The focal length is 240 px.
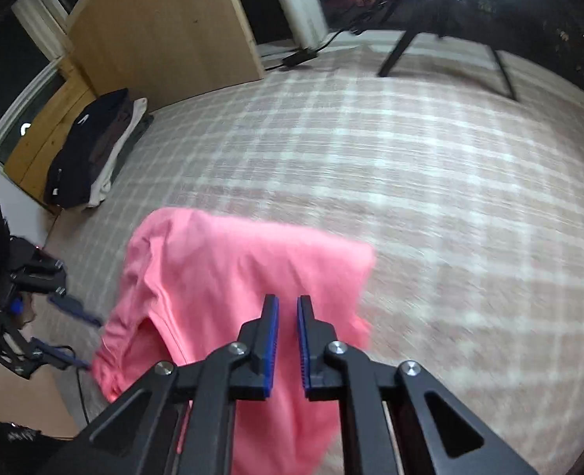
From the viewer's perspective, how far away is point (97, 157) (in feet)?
1.134

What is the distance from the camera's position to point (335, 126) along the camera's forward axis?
24.4cm

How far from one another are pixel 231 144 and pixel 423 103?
0.247 metres

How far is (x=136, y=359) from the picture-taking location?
15.1cm

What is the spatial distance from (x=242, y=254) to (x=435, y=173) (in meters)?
0.175

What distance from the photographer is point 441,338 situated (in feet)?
0.421

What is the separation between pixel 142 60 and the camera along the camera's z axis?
0.345 m

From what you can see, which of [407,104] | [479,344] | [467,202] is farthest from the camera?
[407,104]

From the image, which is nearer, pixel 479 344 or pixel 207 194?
pixel 479 344

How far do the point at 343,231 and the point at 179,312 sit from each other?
0.442ft

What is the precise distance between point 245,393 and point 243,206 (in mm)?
190

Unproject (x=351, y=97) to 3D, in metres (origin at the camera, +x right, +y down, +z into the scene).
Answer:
(0.076, -0.176, 0.260)

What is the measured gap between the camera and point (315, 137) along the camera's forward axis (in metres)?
0.245

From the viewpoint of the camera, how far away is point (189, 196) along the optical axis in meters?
0.267

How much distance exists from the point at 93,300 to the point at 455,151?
48.7 cm

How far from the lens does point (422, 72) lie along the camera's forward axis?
0.248 metres

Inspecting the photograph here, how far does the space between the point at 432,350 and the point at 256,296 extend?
0.398 ft

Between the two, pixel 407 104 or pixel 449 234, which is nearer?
pixel 449 234

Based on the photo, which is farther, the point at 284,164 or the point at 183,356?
the point at 284,164

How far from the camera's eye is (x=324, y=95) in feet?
0.910

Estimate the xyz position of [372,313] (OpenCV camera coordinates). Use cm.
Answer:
(5.4, 5.1, 15.1)

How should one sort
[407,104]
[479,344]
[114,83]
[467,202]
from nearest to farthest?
[479,344]
[467,202]
[407,104]
[114,83]

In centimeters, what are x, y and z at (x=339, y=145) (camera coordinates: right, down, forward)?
(4.8, -9.3, 22.9)
